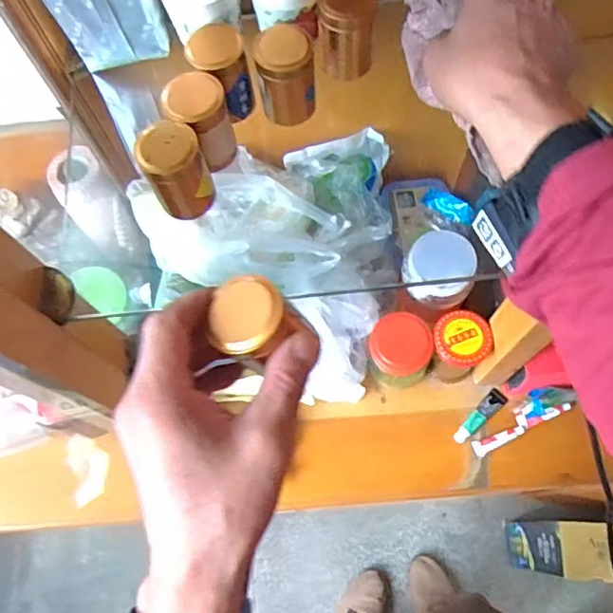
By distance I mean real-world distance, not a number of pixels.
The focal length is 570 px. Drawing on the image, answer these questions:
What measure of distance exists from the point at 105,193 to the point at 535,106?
0.490m

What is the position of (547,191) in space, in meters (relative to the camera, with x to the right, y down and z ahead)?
(0.124, -0.060, 0.292)

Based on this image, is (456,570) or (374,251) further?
(456,570)

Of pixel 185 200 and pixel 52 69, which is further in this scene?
pixel 52 69

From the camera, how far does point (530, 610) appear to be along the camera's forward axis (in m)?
1.193

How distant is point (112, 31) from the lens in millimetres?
445

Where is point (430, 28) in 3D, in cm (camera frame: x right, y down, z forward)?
(8.6, -19.4, 39.5)

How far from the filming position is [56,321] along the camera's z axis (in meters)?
0.415

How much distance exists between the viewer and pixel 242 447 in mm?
266

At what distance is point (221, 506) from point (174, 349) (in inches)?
3.03

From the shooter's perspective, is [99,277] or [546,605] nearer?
[99,277]

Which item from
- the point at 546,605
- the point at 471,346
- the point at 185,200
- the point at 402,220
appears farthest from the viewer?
the point at 546,605

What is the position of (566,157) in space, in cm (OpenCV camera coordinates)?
(13.6, -7.8, 29.5)

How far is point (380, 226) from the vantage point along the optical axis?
25.36 inches

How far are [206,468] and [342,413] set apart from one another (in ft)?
1.557

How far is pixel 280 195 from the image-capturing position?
0.640m

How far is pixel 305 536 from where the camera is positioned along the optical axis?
4.118ft

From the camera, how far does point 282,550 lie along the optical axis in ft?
4.058

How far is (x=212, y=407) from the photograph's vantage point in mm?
273

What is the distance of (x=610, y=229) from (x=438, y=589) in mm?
1148

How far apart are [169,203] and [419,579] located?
109.7 cm

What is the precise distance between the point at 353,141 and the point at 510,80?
1.252 ft

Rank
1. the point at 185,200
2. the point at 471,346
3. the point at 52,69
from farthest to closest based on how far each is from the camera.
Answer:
the point at 471,346, the point at 52,69, the point at 185,200
